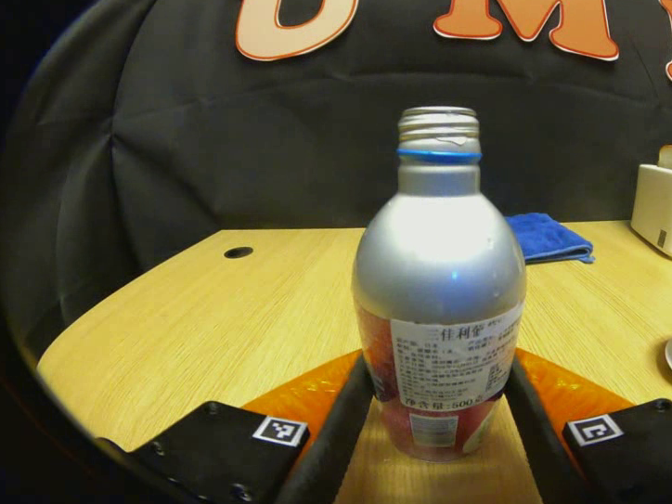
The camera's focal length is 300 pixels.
<question>I need the actual distance from the spot at pixel 512,341 to the spot at pixel 297,398, not the on-screen one. Give it in centimetres. Number only.</question>
<answer>8.5</answer>
<question>I need the actual distance from the spot at pixel 555,287 to the spot at pixel 342,287, not the on-screen one. Give it in centimetres. Number only.</question>
<answer>24.3</answer>
<question>I need the actual distance from the spot at pixel 363,316 to the spot at pixel 415,134, not the on-screen one. Give it in centimetres. Number only.</question>
<answer>6.7</answer>
<question>What depth would a depth sensor at the camera report for the spot at pixel 363,316, in centimetres? Number only.</question>
<answer>9.6</answer>
<question>How far into the scene is the spot at pixel 555,287, counting from the camera, in centimetres? Number only.</question>
<answer>25.3</answer>
